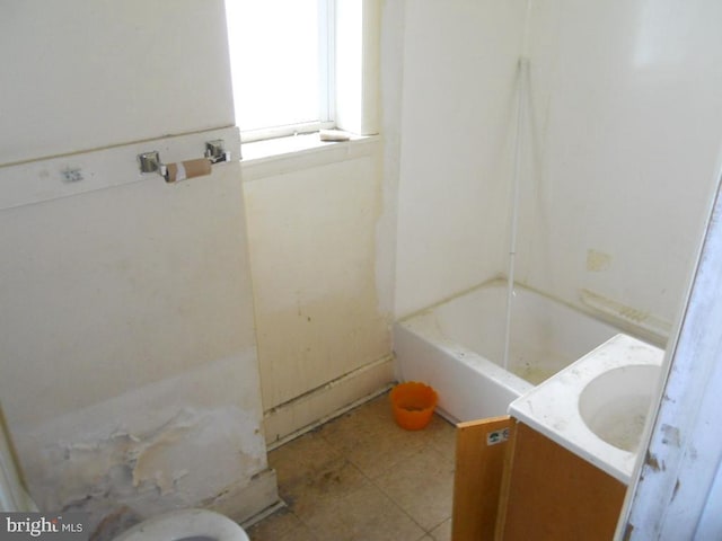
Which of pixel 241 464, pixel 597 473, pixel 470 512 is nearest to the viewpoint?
pixel 597 473

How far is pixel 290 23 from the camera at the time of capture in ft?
6.28

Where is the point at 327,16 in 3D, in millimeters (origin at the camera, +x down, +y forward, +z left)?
(-828, 1972, 108)

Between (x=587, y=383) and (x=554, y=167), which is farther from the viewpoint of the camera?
(x=554, y=167)

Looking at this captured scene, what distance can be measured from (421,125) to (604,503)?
55.0 inches

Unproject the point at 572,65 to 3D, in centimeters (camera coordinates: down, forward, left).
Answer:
(-77, 229, -80)

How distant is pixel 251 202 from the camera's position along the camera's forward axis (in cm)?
185

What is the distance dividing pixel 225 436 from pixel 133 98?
1.00 meters

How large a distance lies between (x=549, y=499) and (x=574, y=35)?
1.67 metres

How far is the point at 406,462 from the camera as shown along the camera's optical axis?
2.20 meters

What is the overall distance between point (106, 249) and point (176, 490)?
773 millimetres

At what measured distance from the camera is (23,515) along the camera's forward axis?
45.8 inches

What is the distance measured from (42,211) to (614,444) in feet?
4.60

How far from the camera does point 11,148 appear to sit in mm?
1206

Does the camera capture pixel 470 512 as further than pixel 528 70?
No

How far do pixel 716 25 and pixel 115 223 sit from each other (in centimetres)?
186

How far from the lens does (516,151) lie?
2.51m

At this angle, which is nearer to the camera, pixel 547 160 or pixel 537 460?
pixel 537 460

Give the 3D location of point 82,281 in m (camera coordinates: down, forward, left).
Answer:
(0.02, 1.38, 0.64)

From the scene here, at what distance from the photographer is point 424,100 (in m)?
2.16

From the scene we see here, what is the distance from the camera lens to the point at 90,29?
1228mm

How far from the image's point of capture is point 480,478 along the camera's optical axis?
5.11ft

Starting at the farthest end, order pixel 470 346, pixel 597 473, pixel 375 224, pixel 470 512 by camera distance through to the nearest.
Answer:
pixel 470 346 > pixel 375 224 > pixel 470 512 > pixel 597 473
